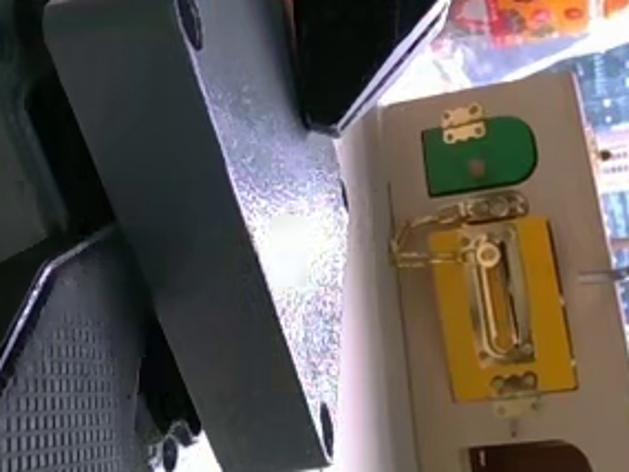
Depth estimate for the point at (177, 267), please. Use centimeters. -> 9.4 cm
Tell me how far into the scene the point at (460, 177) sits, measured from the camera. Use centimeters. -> 45.2 cm
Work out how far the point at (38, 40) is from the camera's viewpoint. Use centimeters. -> 9.3 cm
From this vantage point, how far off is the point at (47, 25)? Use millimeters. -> 82 mm
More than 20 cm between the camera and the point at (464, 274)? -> yes
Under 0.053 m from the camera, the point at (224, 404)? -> no
